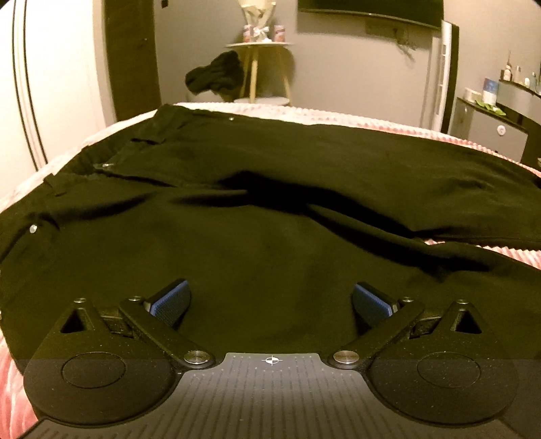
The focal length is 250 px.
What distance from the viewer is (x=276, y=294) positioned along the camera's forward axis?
14.6cm

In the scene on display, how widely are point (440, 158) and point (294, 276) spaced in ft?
0.927

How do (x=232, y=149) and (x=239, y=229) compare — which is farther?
(x=232, y=149)

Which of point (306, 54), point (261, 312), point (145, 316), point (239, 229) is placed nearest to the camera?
point (145, 316)

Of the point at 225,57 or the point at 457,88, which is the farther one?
the point at 225,57

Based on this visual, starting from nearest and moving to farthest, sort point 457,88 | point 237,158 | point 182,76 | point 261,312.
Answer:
point 261,312, point 237,158, point 457,88, point 182,76

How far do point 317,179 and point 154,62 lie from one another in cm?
258.9

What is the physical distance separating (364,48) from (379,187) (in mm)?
1656

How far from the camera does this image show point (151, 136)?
1.038 feet

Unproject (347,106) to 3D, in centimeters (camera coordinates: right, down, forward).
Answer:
(53.9, -83.9, 158.4)

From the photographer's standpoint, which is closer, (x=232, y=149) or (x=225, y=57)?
(x=232, y=149)

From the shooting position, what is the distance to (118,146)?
300mm

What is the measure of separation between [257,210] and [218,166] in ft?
0.176

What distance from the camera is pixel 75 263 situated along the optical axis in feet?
0.490

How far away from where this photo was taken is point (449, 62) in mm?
903

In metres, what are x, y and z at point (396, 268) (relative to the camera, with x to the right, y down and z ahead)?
(0.089, 0.030, 0.162)

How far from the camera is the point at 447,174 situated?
25.5 cm

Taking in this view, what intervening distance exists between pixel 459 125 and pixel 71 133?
6.851ft

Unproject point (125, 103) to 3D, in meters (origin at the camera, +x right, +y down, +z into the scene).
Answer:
(-1.579, -1.336, 2.200)

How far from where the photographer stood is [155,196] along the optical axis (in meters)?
0.205

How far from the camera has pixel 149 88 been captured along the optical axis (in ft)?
6.847

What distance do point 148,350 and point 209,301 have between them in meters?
0.079

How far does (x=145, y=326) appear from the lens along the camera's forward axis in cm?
7.5
